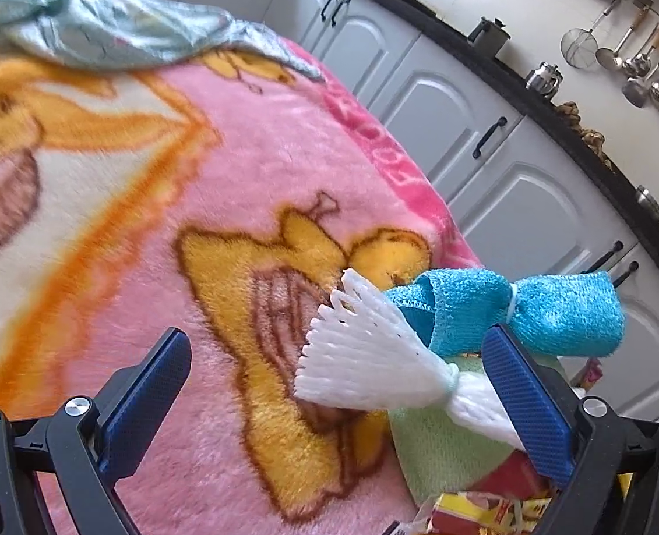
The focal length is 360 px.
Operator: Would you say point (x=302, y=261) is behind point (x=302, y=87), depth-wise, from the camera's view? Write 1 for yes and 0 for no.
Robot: 0
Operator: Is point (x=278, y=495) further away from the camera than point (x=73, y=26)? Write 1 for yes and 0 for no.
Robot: 0
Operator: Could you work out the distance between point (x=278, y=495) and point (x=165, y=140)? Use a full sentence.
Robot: As the crow flies, point (x=278, y=495) to point (x=165, y=140) is 23.4 cm.
